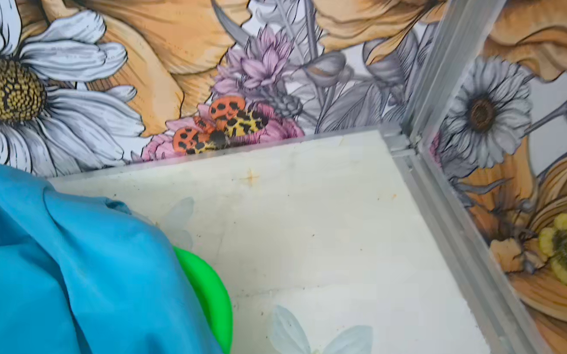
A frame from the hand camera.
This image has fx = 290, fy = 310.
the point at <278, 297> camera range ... 0.307 m.
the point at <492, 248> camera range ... 0.401 m.
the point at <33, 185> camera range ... 0.276 m.
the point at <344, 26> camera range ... 0.388 m.
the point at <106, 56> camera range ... 0.346 m.
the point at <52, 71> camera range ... 0.342 m.
